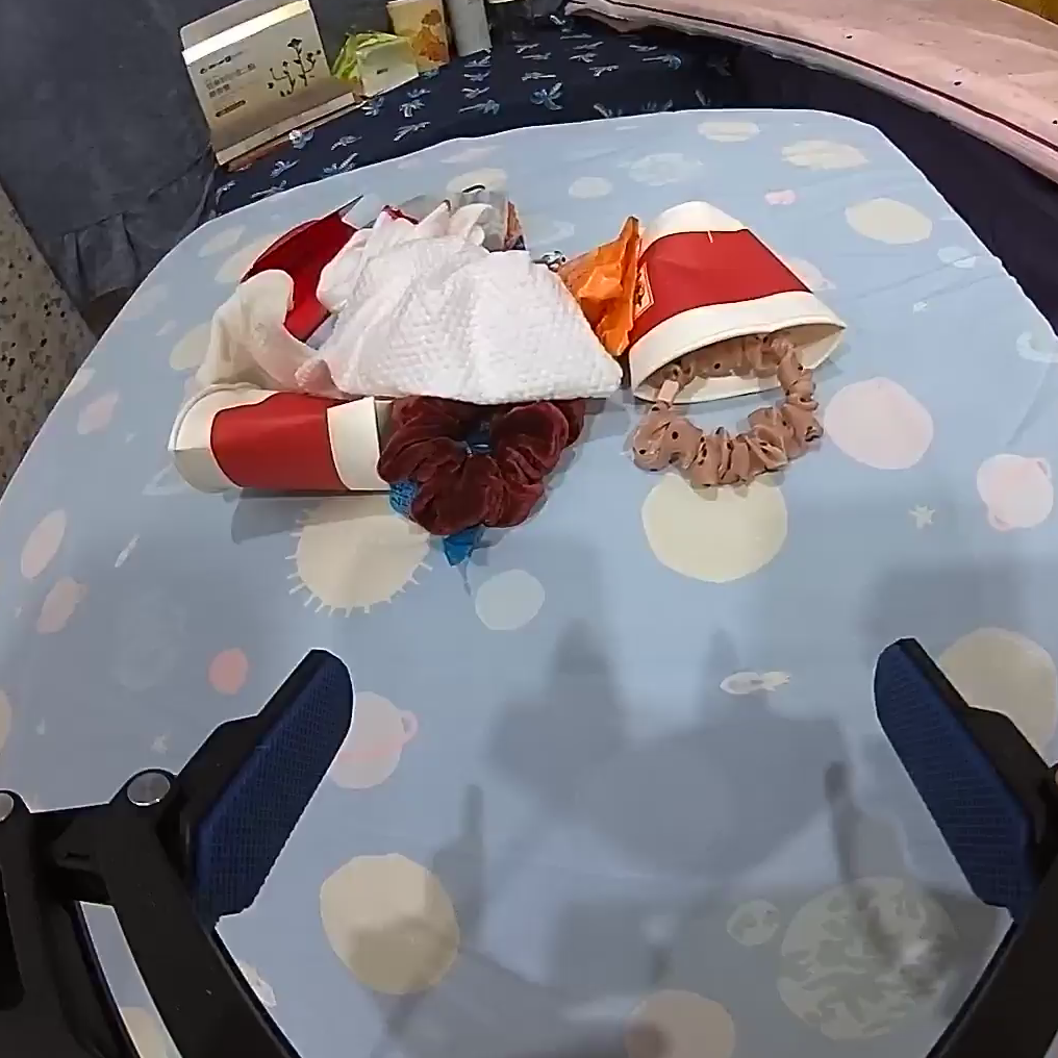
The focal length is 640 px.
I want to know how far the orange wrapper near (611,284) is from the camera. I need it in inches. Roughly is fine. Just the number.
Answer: 10
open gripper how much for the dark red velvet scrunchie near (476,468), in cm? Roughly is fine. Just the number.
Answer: 7
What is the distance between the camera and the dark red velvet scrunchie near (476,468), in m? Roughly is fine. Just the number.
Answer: 0.22
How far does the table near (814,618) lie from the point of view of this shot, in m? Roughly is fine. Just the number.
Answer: 0.20
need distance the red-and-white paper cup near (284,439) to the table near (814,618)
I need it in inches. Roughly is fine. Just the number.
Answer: 8
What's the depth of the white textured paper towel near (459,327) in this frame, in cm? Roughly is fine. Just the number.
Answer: 23
